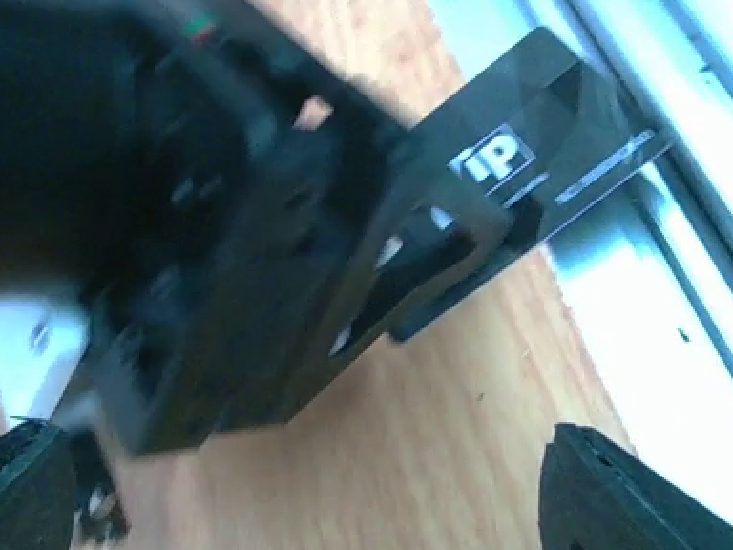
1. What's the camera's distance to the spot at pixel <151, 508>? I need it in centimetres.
21.5 centimetres
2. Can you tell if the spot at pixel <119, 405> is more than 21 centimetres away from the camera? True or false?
false
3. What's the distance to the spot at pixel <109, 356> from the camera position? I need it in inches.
5.0 inches
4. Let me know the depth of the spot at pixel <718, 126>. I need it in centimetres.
18.0 centimetres
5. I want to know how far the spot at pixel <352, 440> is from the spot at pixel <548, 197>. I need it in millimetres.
78 millimetres
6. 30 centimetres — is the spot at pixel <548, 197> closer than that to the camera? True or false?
true
